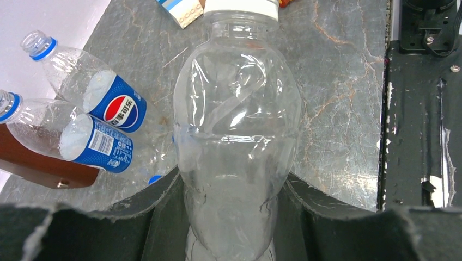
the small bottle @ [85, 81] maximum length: 233 mm.
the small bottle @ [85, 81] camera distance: 284 mm.
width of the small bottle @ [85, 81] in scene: 64 mm.
